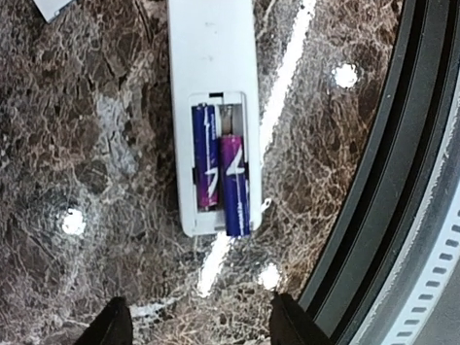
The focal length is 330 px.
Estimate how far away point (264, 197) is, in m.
0.162
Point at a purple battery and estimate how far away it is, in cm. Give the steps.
Location: (231, 145)
Edges: (231, 135), (238, 237)
Apparent size = √((238 − 231)² + (237 − 135)²) = 102 px
Real size ≈ 4.2 cm
Depth = focal length × real size / apparent size = 330 × 4.2 / 102 = 13.6 cm
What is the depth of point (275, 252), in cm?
16.6
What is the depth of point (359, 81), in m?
0.161
